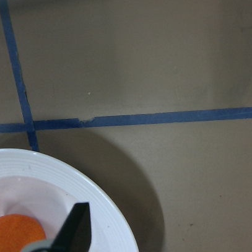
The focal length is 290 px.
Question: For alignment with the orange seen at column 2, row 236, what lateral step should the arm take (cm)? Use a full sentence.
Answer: The sideways correction needed to align the end effector with the orange seen at column 2, row 236 is 15.6 cm left.

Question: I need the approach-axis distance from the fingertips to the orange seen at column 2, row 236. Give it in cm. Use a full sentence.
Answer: Measured along the approach axis, the fingertips are short of the orange seen at column 2, row 236 by 10.1 cm.

